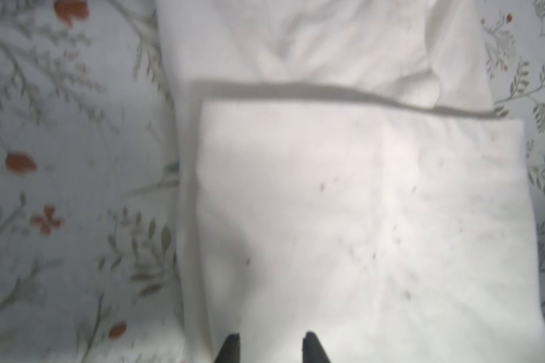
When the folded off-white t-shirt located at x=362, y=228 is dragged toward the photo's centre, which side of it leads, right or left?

Left

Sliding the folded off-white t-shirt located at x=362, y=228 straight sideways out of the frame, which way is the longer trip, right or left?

Left

